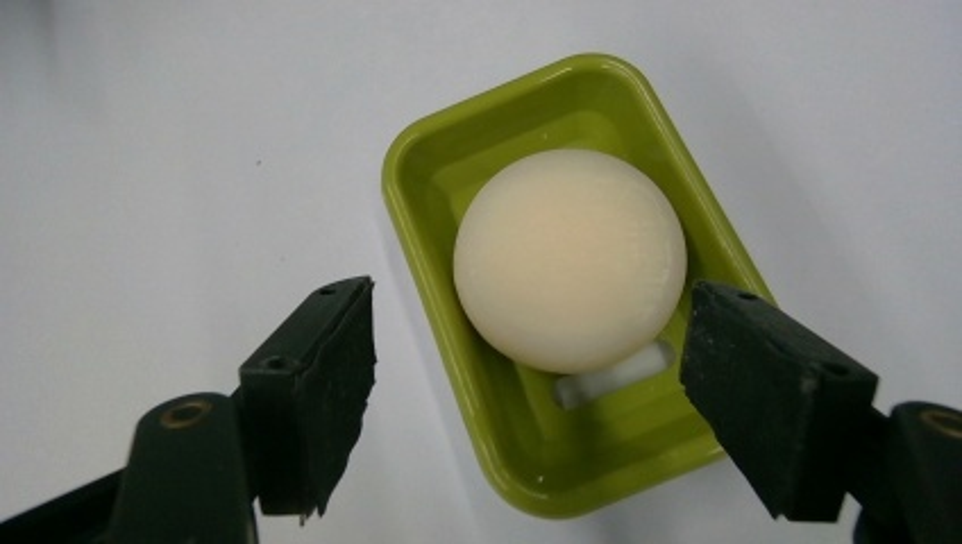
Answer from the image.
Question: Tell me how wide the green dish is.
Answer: About 9.2 cm

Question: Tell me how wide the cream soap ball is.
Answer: About 6.5 cm

